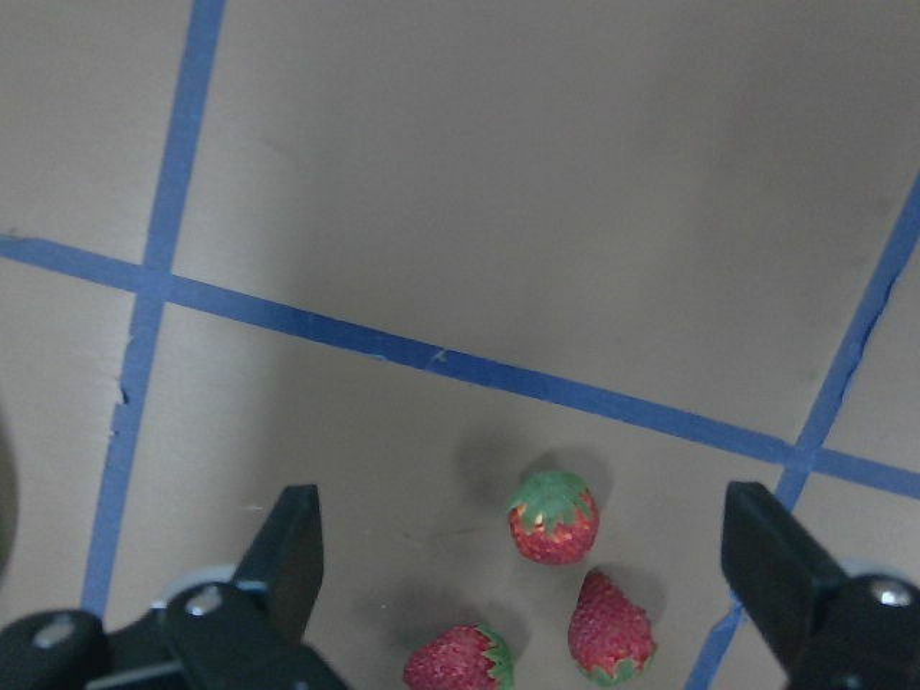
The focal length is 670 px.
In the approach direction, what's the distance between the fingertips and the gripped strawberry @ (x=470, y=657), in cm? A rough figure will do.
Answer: around 6cm
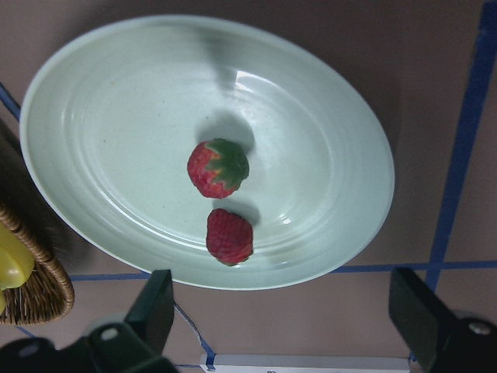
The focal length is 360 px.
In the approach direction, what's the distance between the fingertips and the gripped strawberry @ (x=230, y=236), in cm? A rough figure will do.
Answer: around 7cm
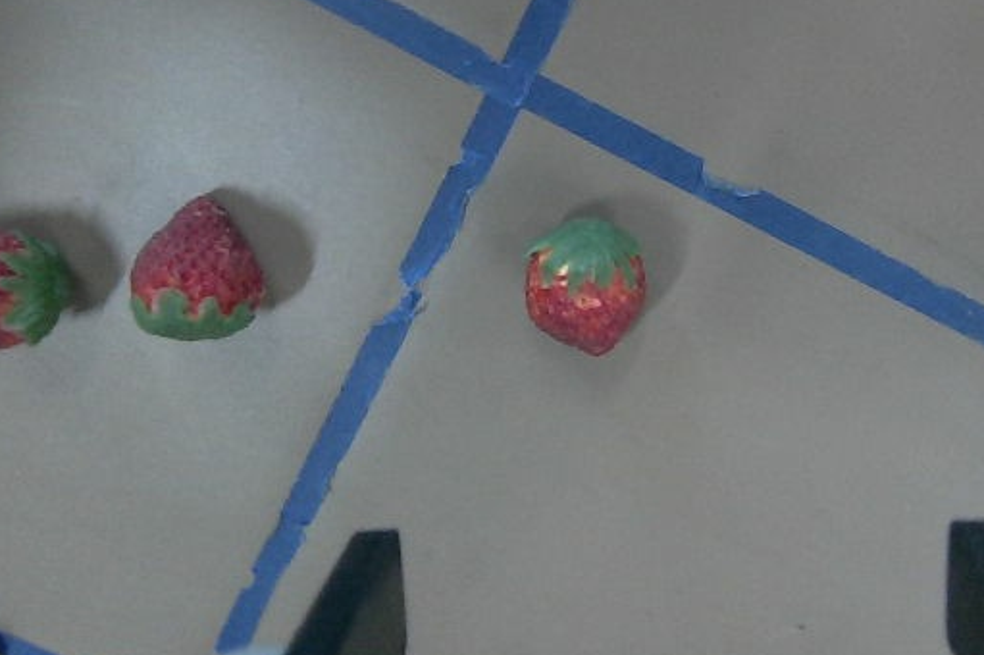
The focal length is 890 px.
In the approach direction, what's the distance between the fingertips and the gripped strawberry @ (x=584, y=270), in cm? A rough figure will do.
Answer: around 6cm
